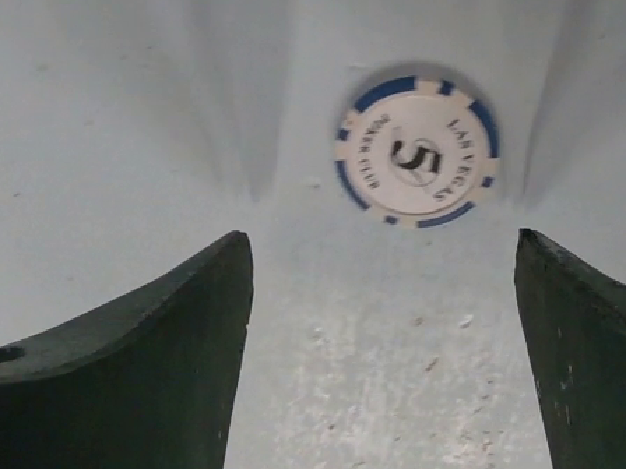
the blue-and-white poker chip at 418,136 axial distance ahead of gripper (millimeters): 18
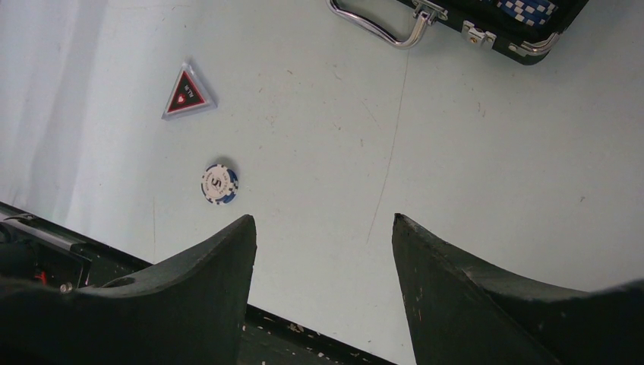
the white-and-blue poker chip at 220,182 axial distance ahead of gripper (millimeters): 140
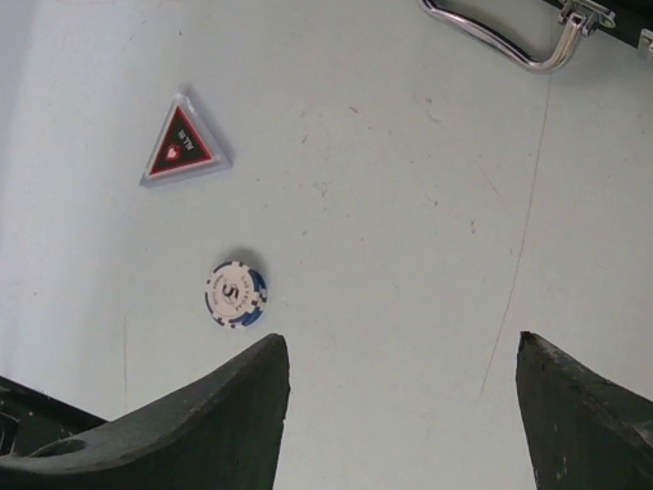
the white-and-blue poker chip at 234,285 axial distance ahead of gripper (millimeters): 141
